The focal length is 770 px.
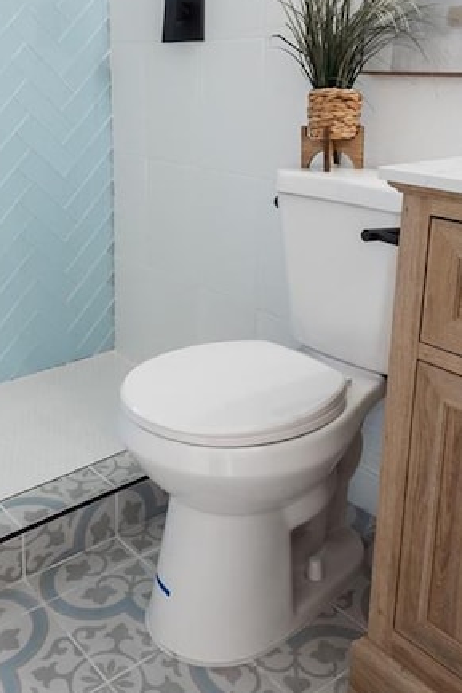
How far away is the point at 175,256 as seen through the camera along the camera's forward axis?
7.47ft

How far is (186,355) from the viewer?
1584 millimetres

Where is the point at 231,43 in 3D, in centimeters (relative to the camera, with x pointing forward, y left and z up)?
(191, 0, 78)

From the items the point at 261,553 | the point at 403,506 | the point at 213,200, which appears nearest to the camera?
the point at 403,506

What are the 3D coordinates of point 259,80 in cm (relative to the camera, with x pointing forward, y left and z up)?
(187, -7, 67)

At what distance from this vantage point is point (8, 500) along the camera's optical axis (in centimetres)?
178

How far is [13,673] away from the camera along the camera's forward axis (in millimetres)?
1518

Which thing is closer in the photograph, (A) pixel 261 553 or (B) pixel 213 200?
(A) pixel 261 553

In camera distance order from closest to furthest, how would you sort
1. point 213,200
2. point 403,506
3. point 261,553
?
point 403,506, point 261,553, point 213,200

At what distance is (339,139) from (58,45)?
1.05 metres

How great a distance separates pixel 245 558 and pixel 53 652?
42 centimetres

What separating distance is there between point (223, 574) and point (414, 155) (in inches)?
36.3

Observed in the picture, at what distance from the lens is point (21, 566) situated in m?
1.73

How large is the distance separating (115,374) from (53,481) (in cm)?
67

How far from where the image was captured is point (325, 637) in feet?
5.39

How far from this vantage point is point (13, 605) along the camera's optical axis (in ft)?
5.50

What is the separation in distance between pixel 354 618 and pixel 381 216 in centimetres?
83

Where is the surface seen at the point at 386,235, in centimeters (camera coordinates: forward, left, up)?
(136, -27, 20)

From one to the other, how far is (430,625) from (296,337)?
611 millimetres

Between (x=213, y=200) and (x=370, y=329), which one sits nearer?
(x=370, y=329)

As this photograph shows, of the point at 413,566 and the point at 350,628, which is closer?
the point at 413,566

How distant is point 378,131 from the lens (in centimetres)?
168

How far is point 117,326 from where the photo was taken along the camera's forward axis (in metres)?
2.61
